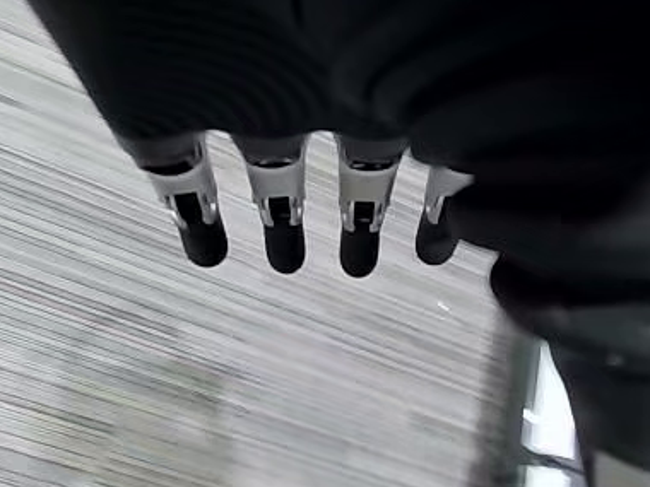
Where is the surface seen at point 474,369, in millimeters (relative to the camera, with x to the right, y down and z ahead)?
(200, 168, 684)

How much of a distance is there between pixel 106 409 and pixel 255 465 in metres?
0.169

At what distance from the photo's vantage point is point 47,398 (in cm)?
55.1

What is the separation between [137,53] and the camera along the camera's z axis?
0.074 meters

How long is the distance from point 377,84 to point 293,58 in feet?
0.038

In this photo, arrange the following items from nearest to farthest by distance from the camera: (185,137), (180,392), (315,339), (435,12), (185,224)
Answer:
(435,12), (185,137), (185,224), (180,392), (315,339)

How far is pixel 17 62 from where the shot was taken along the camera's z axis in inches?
28.93

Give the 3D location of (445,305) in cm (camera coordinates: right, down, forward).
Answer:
(16.6, 8.5, 72.0)

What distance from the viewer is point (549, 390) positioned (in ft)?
1.755

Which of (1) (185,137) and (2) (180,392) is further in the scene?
(2) (180,392)

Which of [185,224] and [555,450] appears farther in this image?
[555,450]

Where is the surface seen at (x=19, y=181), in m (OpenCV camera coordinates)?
(-0.351, -0.066, 0.658)

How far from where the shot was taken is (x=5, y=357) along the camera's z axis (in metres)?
0.561

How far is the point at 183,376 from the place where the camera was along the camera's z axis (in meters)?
0.592

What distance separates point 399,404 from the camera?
2.090 ft

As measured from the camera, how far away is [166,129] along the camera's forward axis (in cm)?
9.2

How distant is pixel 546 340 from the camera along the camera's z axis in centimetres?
6.1

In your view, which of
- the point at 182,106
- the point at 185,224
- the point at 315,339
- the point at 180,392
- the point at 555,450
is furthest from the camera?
the point at 315,339

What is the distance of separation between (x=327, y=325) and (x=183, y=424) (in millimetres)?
208

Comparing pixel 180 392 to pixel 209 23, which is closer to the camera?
pixel 209 23

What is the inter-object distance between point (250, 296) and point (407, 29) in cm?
61.2

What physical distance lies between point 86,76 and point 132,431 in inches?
21.64

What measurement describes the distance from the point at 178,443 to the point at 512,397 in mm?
417
